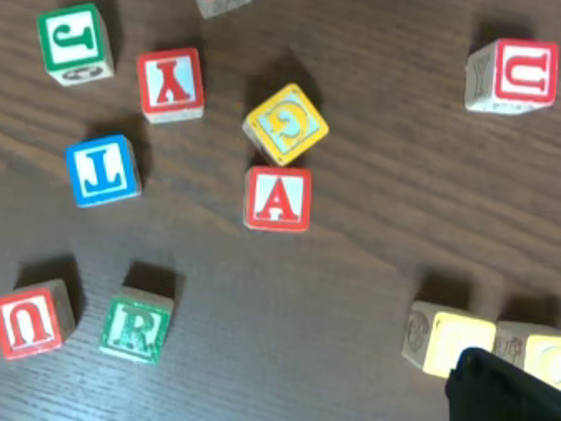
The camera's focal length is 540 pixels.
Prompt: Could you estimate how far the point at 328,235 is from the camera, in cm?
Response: 29.9 centimeters from the camera.

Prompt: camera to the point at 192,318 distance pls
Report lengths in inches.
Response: It's about 11.4 inches away.

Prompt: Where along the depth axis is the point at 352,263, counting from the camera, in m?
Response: Somewhere near 0.301 meters.

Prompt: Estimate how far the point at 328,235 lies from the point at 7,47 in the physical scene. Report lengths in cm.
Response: About 20.2 centimeters apart.

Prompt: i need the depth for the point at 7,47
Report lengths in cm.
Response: The point at 7,47 sits about 27.1 centimeters away.

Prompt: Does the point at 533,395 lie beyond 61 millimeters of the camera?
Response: yep

